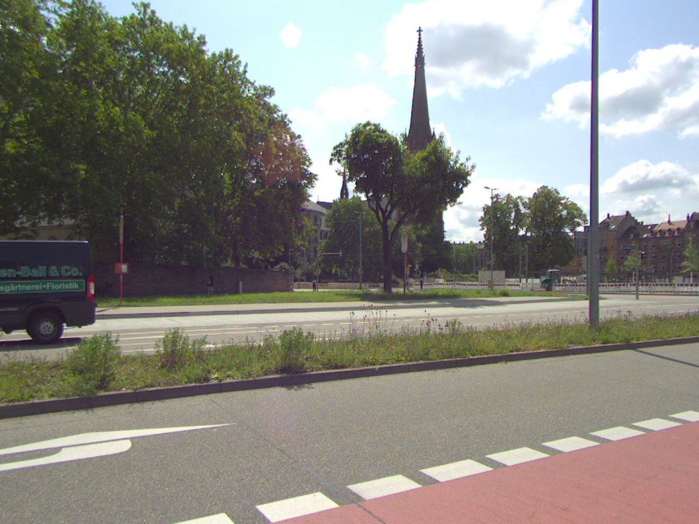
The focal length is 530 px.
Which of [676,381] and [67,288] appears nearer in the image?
[676,381]

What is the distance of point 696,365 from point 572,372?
2.46 meters

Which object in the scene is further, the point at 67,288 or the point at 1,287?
the point at 67,288

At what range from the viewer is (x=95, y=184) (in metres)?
27.6

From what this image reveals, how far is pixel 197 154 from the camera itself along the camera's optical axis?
31.8 meters

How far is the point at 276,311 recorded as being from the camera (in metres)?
20.4

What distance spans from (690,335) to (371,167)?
76.1ft

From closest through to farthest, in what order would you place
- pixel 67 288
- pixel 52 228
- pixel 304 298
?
pixel 67 288 → pixel 304 298 → pixel 52 228

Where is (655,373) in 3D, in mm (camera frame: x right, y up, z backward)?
(4505, -1589, -8248)

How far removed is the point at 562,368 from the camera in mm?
8367

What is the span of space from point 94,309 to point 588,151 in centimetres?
1175

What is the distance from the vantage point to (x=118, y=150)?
89.9ft

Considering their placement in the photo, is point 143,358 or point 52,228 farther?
point 52,228

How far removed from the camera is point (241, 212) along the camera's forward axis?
41109 mm

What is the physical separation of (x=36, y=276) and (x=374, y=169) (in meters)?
25.1

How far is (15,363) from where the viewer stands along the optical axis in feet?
21.0

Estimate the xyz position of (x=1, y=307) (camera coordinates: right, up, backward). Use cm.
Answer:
(-720, -89, -1028)

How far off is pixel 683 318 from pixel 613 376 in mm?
8805

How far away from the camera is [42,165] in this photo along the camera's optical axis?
2425 centimetres

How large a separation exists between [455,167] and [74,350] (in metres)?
30.5

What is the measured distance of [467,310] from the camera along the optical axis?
891 inches

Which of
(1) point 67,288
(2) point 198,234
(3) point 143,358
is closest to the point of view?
(3) point 143,358

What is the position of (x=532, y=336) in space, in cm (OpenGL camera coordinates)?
(342, -135, -1026)
